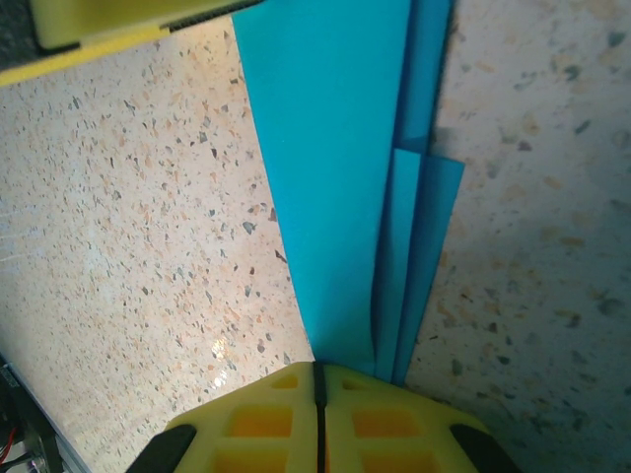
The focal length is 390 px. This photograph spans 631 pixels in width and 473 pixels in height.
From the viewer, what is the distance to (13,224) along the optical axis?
0.242m

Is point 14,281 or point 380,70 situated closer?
point 380,70

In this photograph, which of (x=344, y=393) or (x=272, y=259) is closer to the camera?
(x=344, y=393)

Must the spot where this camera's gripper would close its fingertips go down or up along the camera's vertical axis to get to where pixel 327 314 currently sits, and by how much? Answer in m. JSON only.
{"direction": "up", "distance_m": 0.018}

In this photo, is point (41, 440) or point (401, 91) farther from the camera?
point (41, 440)

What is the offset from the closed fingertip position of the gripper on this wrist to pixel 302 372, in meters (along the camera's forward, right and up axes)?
(-0.011, -0.005, 0.006)

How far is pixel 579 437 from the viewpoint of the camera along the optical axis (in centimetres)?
6.0

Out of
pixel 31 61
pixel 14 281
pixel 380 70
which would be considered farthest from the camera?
pixel 14 281

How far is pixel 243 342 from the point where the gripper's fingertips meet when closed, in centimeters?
3.0

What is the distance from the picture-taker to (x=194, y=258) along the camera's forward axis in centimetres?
11.7

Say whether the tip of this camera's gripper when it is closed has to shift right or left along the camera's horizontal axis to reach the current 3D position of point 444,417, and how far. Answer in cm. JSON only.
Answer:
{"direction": "right", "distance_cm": 2.0}

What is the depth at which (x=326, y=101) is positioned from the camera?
0.071 meters

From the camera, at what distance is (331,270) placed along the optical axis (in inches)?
3.20

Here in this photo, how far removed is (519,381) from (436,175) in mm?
37

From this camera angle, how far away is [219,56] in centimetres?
8.9

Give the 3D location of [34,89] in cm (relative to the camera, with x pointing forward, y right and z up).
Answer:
(16.5, -12.2, 6.5)

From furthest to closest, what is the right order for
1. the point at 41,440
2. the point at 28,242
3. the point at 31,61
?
the point at 41,440
the point at 28,242
the point at 31,61

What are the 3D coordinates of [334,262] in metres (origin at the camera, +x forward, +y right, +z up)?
(0.080, 0.004, -0.005)

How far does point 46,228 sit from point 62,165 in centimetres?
5.5

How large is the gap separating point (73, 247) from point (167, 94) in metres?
0.117

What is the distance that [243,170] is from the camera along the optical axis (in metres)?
0.094

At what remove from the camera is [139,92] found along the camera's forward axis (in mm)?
114

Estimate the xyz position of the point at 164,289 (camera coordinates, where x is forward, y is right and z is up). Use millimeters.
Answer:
(135, -54, -17)

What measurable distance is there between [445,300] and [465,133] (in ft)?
0.094

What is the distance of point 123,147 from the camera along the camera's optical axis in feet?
0.420

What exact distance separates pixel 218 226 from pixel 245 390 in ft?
0.155
